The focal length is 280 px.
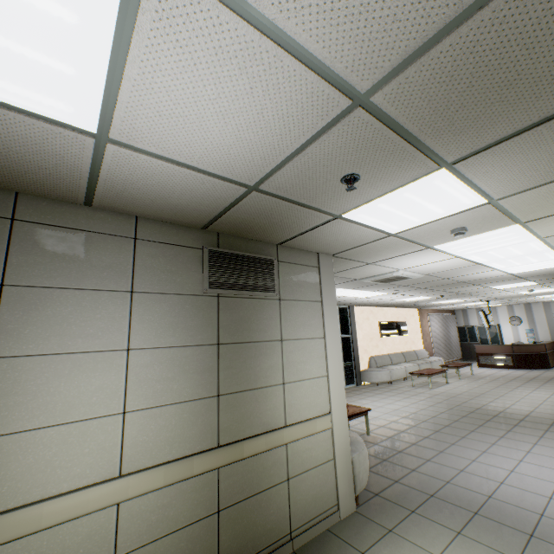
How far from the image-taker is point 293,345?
339 centimetres

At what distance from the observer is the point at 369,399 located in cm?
900

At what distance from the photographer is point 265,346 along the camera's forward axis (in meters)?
3.13

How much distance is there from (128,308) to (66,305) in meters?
0.43

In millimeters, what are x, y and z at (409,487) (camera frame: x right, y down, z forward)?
(1856, 2944, 3869)

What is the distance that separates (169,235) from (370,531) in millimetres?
3851

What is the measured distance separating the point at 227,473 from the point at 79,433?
1.34 metres

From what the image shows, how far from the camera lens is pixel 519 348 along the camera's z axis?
44.1 ft

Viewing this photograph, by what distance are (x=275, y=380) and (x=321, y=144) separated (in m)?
2.47

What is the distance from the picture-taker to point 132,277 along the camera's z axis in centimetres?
243

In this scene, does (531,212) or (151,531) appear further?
(531,212)

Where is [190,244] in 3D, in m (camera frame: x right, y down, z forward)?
(-0.89, -0.33, 2.82)

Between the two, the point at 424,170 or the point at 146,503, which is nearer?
the point at 424,170

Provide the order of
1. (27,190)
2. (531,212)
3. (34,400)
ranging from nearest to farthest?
(34,400) < (27,190) < (531,212)

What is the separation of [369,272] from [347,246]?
193 centimetres

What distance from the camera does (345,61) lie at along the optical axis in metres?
1.18

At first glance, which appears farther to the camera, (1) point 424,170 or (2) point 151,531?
(2) point 151,531

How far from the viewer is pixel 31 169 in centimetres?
179

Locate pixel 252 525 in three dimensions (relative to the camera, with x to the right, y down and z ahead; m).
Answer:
(-0.24, 2.38, 2.65)

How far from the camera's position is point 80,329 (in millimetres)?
2139

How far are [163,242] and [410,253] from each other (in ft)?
11.5

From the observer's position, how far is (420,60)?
119 cm

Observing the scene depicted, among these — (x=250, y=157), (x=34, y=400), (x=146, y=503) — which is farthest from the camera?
(x=146, y=503)
